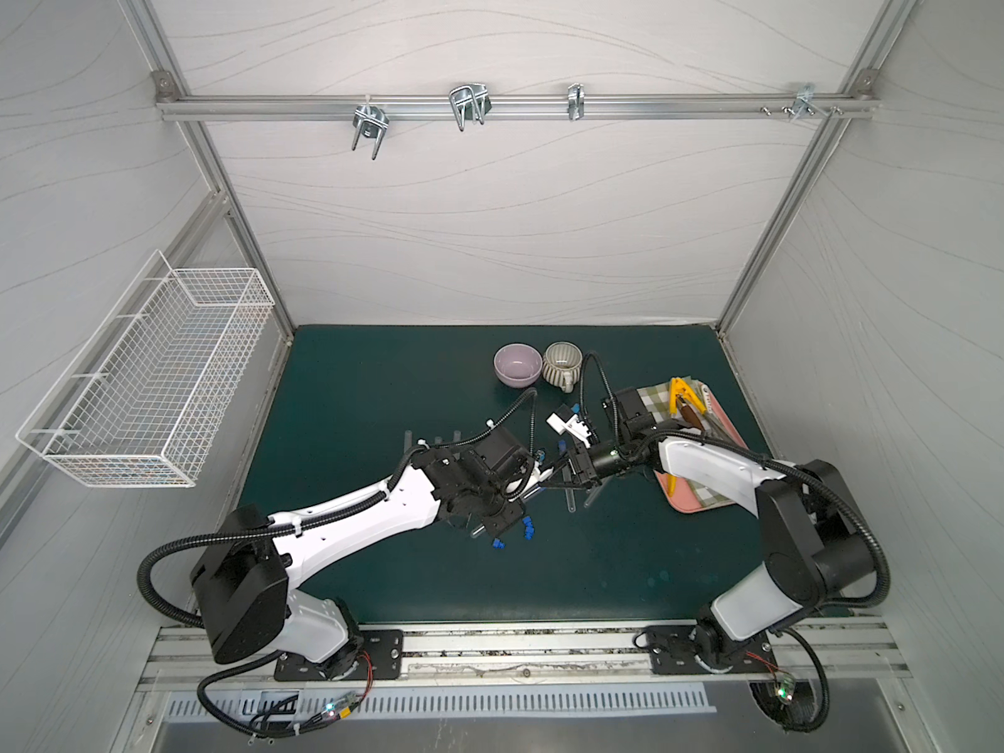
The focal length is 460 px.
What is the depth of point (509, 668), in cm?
74.0
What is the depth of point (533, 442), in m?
0.70
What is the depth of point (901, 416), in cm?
74.5
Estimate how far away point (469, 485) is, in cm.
56.4
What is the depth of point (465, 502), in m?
0.57
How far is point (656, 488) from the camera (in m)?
0.94
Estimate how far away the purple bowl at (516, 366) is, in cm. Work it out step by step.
Opposite edges: (492, 366), (541, 366)
True span: about 11.7 cm
Span in pixels = 541 - 492 = 49 px
Distance from the camera = focal length * true span / span in pixels = 460 * 11.7 / 49 = 109.8 cm
